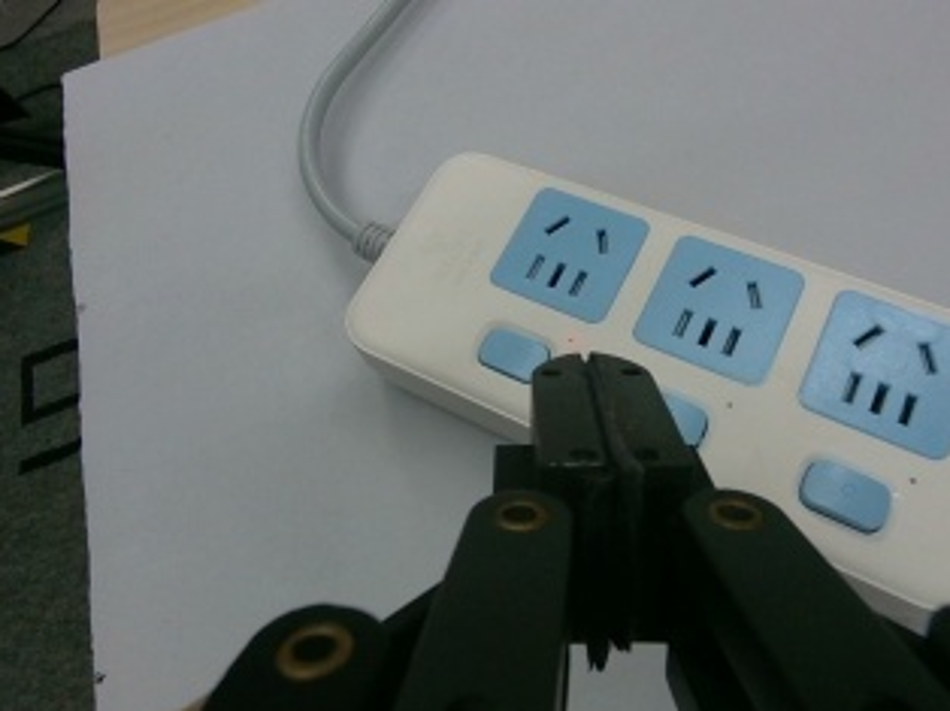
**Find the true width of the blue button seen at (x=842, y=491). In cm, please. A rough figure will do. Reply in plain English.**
That'd be about 1 cm.

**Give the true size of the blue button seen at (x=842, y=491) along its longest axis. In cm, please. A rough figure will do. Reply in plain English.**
2 cm or so.

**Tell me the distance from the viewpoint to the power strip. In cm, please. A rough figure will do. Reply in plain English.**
The depth is 15 cm.

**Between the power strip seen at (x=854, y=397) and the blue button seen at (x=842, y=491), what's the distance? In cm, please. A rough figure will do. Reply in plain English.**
Approximately 2 cm.

